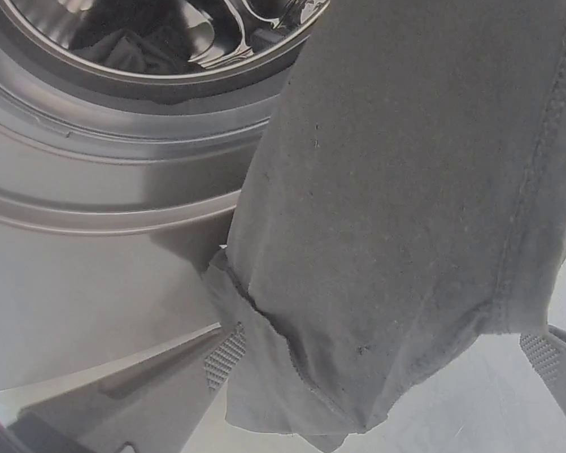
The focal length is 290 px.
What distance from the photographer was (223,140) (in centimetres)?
20.5

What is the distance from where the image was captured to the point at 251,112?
0.662ft

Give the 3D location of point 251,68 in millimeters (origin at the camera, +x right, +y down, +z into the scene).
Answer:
(-34, -134, 238)

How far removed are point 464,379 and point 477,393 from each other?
0.033 metres

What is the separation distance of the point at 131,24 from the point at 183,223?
297 millimetres

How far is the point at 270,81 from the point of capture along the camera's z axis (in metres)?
0.227

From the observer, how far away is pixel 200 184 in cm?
22.3

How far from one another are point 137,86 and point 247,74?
0.295 feet

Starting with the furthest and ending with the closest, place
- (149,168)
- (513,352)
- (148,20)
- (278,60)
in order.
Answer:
(513,352)
(148,20)
(278,60)
(149,168)

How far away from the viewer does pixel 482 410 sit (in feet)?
1.185

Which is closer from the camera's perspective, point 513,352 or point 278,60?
point 278,60

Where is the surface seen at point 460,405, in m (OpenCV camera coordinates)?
(0.250, 0.292, 0.368)

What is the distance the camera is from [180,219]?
0.233 m

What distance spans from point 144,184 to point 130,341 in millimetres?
215

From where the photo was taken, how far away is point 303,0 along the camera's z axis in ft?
1.278

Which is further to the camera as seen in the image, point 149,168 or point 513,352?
point 513,352

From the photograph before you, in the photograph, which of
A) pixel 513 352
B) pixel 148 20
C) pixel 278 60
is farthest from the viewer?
pixel 513 352

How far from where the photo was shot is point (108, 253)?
0.719 feet

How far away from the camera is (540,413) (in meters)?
0.349

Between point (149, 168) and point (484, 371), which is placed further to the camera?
point (484, 371)

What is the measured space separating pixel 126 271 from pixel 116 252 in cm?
2.7

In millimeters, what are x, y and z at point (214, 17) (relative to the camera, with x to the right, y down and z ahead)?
(-121, -301, 380)

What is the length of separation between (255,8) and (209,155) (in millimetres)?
335
